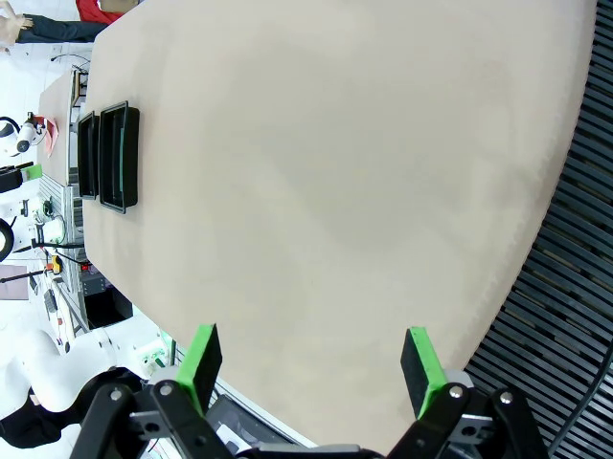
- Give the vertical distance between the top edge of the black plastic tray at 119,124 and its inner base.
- 0.023 metres
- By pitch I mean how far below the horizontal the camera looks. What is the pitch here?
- 52 degrees
